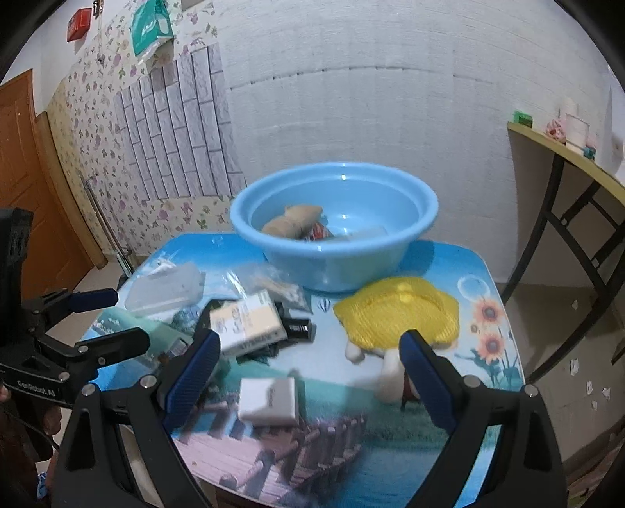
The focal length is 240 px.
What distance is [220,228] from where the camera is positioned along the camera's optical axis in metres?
0.994

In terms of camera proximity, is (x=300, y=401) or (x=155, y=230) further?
(x=155, y=230)

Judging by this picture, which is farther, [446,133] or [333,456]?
[446,133]

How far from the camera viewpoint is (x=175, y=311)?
279 mm

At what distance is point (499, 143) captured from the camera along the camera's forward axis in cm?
49.4

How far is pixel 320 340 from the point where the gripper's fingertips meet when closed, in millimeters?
109

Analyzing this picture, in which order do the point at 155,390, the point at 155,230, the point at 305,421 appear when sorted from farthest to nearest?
the point at 155,230 > the point at 305,421 > the point at 155,390

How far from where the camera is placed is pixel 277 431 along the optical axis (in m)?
0.160

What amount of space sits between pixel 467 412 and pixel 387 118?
2.352ft

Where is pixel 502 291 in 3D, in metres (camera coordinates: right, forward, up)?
(0.839, 0.791, -0.121)

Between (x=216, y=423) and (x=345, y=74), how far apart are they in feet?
2.541

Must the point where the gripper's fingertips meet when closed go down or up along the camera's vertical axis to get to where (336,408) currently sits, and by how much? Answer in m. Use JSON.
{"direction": "down", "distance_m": 0.084}

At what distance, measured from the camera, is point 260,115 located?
0.642 metres

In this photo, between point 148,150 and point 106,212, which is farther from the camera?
point 106,212

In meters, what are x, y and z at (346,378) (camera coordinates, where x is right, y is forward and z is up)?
(0.033, 0.194, -0.102)

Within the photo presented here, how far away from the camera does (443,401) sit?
6.4cm

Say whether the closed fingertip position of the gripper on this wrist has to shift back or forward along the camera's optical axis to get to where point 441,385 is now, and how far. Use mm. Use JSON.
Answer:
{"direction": "back", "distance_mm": 62}

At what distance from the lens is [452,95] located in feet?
1.514

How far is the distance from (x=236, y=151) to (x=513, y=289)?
117.1 cm

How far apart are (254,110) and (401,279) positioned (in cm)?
70.7

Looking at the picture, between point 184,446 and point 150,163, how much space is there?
3.634ft

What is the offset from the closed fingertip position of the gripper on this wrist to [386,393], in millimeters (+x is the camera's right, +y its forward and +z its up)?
(57, 27, -62)

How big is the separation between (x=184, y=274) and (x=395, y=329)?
0.866 ft

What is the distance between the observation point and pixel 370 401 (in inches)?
6.83

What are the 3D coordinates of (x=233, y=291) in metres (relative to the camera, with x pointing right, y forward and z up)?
(-0.098, 0.295, -0.036)

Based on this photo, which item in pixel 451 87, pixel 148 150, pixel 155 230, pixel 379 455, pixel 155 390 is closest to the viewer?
pixel 155 390

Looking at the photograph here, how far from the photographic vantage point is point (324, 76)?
52.6 centimetres
